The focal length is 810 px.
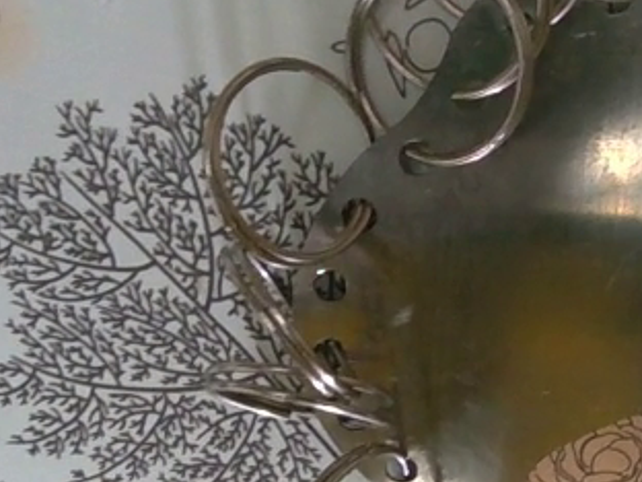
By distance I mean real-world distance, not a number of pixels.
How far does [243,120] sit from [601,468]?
0.210ft

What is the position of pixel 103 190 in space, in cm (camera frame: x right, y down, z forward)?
(-2.8, -0.6, 10.7)

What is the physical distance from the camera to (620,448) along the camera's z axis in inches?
3.92

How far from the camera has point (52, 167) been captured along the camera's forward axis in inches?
4.23

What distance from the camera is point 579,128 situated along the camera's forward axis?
9.3cm

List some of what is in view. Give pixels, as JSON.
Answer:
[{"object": "keyring", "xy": [449, 60]}]

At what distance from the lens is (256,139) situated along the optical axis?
10.1 cm

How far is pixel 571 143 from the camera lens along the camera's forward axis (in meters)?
0.094

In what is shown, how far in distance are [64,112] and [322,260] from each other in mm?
37

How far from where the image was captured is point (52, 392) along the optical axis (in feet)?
0.375

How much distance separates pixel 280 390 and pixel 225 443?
0.038ft

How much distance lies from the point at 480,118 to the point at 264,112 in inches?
1.03

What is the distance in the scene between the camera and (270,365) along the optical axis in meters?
0.106

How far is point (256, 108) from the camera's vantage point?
100mm

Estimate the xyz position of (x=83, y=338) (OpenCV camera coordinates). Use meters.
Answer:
(-0.032, 0.013, 0.112)
